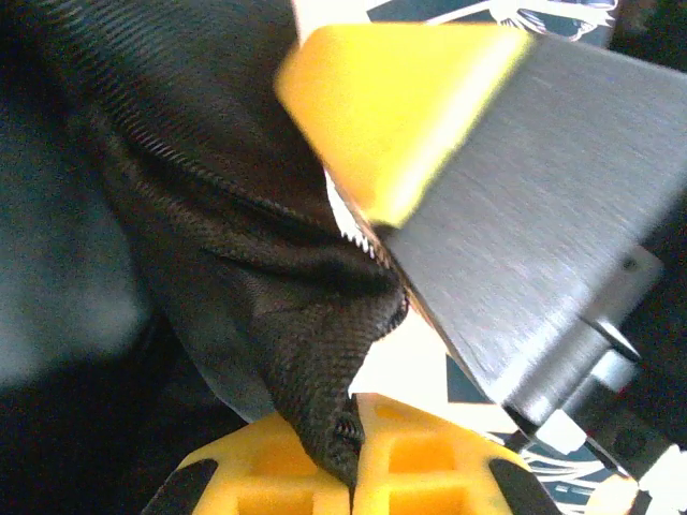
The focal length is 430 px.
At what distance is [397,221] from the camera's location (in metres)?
0.06

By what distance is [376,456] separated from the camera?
2.60 inches

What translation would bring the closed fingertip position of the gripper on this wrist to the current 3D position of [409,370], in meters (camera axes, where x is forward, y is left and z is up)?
(0.661, -0.119, -0.163)

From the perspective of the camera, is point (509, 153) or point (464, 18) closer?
point (509, 153)

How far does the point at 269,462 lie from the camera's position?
6.7 cm

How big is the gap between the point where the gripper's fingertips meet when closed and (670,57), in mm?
122

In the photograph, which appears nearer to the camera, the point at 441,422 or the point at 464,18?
the point at 441,422

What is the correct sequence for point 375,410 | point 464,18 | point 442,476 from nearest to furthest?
1. point 442,476
2. point 375,410
3. point 464,18

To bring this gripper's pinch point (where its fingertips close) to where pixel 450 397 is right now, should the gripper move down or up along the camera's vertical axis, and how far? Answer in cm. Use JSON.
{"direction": "down", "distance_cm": 20.3}

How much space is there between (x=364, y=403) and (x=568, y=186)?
53 mm

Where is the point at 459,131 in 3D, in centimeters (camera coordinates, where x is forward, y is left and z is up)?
(6.1, -1.7, 1.9)

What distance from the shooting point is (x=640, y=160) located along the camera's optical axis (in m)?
0.07

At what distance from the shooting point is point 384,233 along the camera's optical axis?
65mm

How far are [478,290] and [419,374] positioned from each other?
72.0 cm

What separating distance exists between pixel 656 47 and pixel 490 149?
89mm

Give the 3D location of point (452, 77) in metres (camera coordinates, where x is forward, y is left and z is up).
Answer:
(0.061, -0.016, 0.026)

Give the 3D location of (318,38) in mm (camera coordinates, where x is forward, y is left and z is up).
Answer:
(77, 4, 40)

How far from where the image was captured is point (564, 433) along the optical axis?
0.288ft

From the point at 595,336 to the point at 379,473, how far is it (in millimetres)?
49

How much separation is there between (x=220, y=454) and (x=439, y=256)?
0.151 feet

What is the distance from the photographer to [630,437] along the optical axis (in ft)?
0.27

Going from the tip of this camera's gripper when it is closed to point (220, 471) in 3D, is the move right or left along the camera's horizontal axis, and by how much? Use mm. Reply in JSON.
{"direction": "left", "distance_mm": 19}

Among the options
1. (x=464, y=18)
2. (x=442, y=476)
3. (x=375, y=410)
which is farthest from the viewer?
(x=464, y=18)

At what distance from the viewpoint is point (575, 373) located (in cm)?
8.2

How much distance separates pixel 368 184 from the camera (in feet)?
0.21
